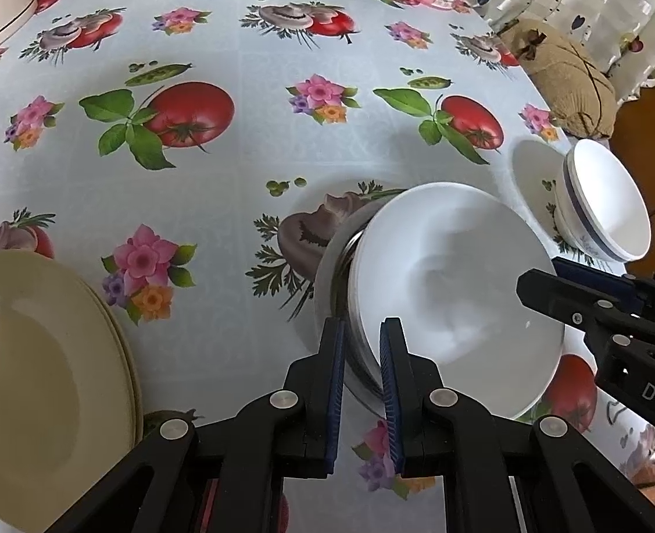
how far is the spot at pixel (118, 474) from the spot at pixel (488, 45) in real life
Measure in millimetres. Close to 517 mm.
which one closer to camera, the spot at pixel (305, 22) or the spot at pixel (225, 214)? The spot at pixel (225, 214) is closest.
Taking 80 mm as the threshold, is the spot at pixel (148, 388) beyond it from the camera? yes
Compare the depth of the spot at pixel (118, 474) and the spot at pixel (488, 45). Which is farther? That would be the spot at pixel (488, 45).
